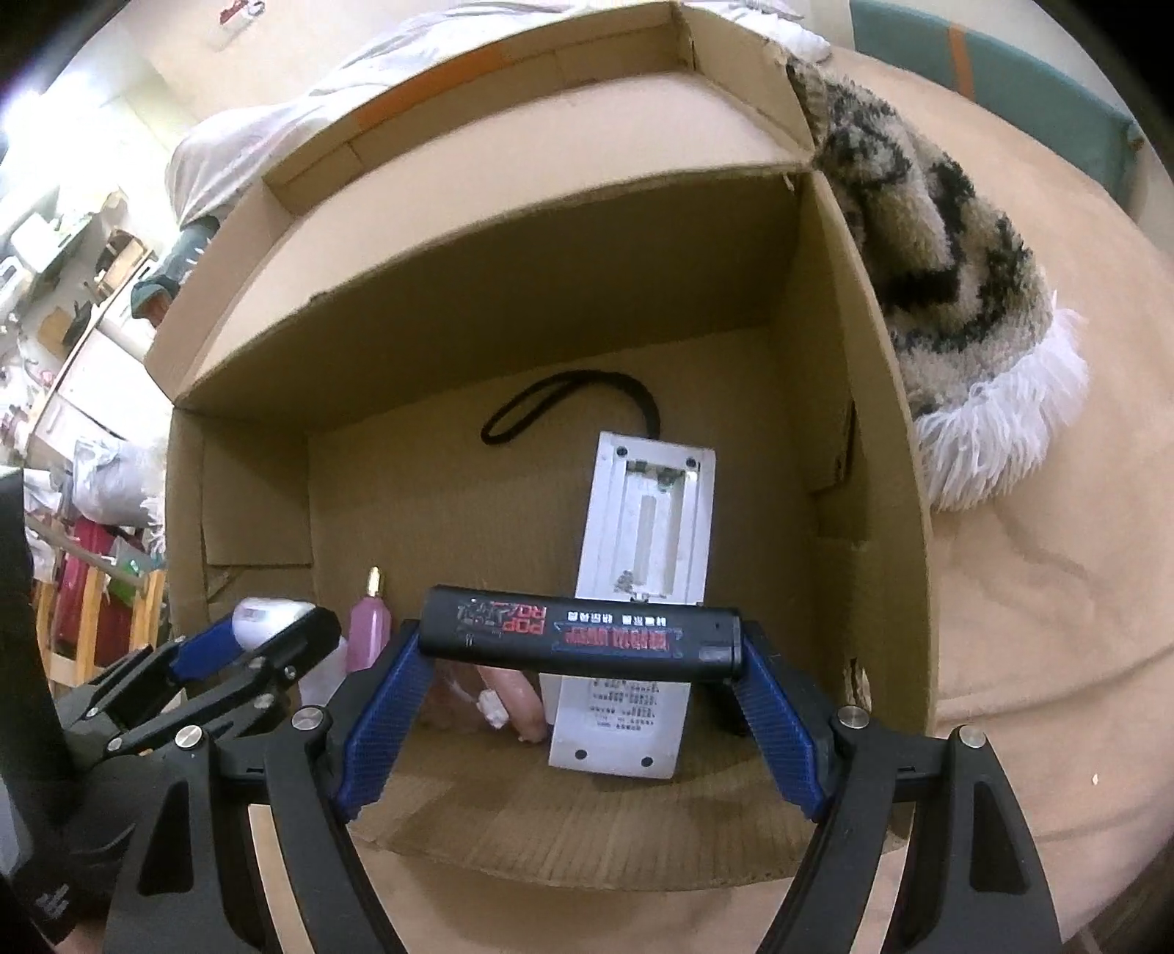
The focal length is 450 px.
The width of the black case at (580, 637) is 1.9 centimetres.
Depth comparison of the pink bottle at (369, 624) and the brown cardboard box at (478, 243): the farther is the pink bottle.
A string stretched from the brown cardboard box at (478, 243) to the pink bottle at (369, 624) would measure 18.0 centimetres.
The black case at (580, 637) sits 10.4 centimetres from the camera.
